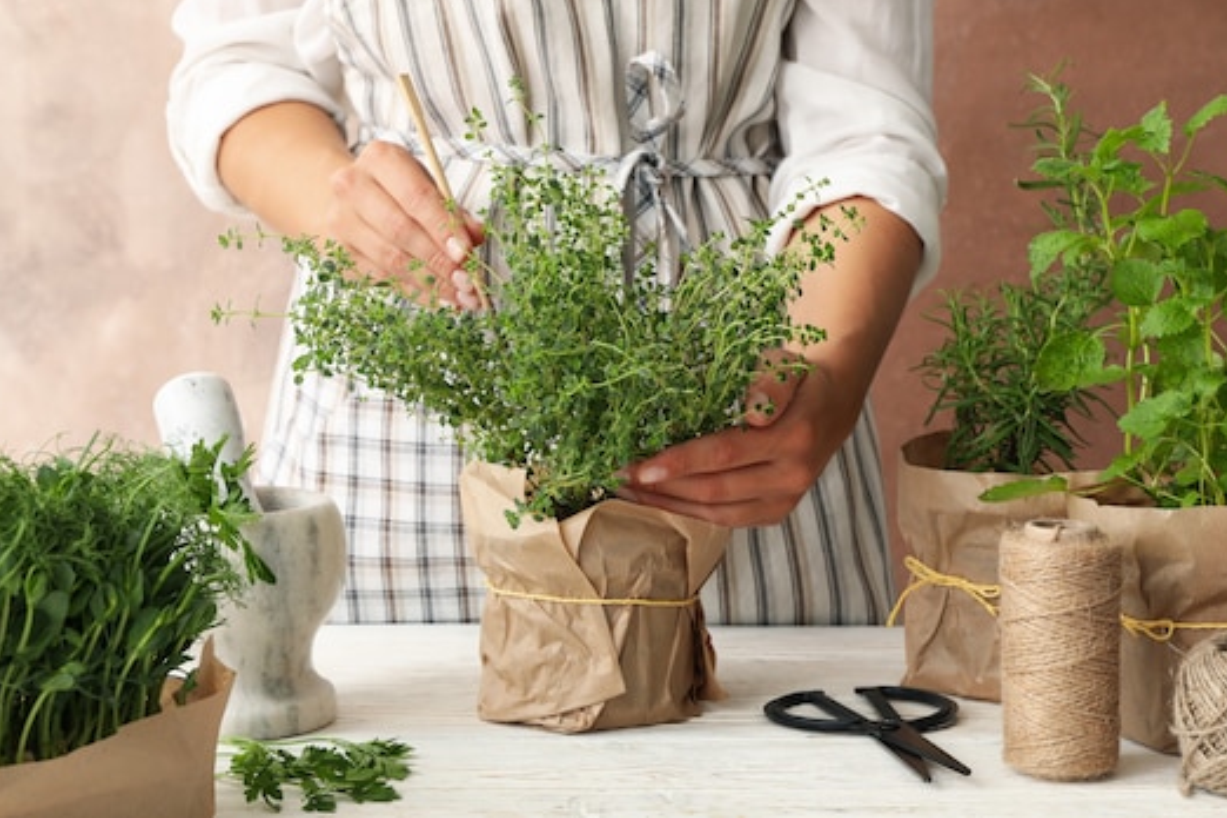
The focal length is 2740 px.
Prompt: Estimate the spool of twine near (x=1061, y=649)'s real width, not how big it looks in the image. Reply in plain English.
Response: Roughly 0.2 ft.

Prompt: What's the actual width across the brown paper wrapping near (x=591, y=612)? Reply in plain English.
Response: Just about 0.4 ft.

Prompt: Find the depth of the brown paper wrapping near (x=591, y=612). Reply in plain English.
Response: The brown paper wrapping near (x=591, y=612) sits about 4.5 ft away.

